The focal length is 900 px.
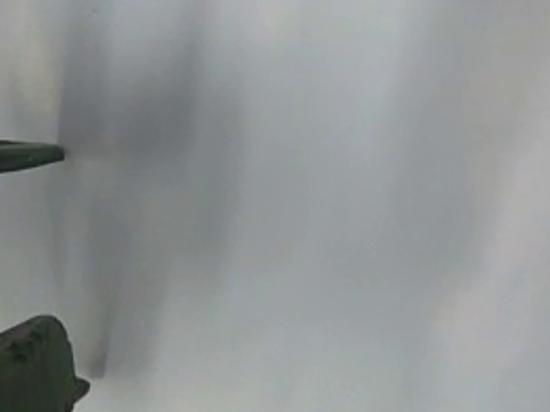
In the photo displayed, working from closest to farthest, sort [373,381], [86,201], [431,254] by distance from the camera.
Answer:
[431,254], [373,381], [86,201]

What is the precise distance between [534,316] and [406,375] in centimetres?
4.9

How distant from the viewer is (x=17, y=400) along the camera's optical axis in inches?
5.18

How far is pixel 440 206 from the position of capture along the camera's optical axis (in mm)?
251

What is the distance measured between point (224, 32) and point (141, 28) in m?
0.036

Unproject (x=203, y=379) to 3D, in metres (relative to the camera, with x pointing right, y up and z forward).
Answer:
(-0.025, -0.063, 0.326)

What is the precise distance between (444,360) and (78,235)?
15.7 cm

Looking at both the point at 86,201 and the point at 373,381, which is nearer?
the point at 373,381

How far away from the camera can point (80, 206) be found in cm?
34.5

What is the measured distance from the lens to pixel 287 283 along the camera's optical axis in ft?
0.958

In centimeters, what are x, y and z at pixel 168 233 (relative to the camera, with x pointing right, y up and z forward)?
(-3.6, -1.0, 32.1)

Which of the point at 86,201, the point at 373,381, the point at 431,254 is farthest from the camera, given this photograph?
the point at 86,201

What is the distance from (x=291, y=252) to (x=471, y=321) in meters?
0.065

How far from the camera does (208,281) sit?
1.029 ft

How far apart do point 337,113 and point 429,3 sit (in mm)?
44

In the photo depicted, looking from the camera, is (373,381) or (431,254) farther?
(373,381)

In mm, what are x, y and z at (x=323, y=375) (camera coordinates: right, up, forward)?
(16, -55, 291)

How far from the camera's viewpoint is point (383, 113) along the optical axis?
25.6 centimetres

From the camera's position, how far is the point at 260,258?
0.297 metres

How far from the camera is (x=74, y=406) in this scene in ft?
1.228

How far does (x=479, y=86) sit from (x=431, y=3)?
0.026 meters

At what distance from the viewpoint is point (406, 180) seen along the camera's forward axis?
25.6 cm
